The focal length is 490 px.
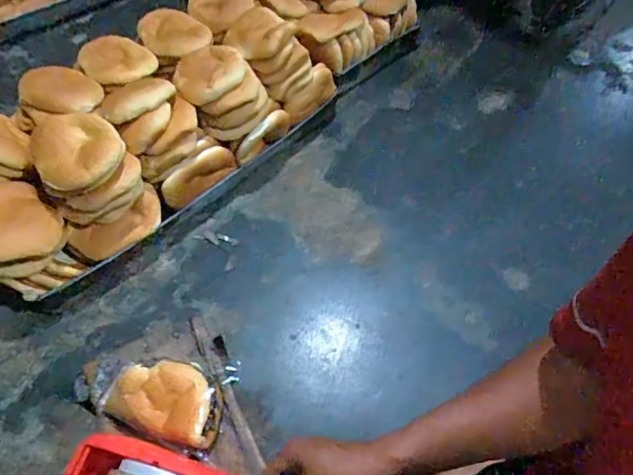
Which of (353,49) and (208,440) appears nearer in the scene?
(208,440)

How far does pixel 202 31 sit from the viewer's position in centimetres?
109.1

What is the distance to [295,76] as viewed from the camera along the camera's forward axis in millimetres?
1088

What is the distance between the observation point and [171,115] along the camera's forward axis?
94.2 cm

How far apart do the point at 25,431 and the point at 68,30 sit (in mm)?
1138

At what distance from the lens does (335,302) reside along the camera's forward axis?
977 millimetres

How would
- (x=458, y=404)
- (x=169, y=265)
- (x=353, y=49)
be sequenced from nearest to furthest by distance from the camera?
(x=458, y=404) < (x=169, y=265) < (x=353, y=49)

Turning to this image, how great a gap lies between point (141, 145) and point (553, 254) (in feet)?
2.60

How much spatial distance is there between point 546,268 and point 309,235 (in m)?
0.50

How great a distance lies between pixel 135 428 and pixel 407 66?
40.96 inches

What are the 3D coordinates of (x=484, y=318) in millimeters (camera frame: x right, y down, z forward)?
(325, 158, 934)

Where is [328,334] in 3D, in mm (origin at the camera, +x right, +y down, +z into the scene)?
(23, 183, 924)

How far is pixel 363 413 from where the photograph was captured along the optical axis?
2.922ft

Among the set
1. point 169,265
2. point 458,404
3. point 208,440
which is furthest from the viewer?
point 169,265

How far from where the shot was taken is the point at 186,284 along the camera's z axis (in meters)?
0.99

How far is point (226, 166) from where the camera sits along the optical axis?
3.421ft

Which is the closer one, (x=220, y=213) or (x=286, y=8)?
(x=220, y=213)

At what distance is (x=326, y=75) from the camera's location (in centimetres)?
115.3

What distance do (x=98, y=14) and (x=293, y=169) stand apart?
2.816 ft

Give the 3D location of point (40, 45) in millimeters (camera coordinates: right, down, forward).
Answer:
(-774, -540, 1399)

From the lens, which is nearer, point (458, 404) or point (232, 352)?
point (458, 404)

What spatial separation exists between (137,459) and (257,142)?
28.08 inches

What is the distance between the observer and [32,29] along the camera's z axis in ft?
4.56
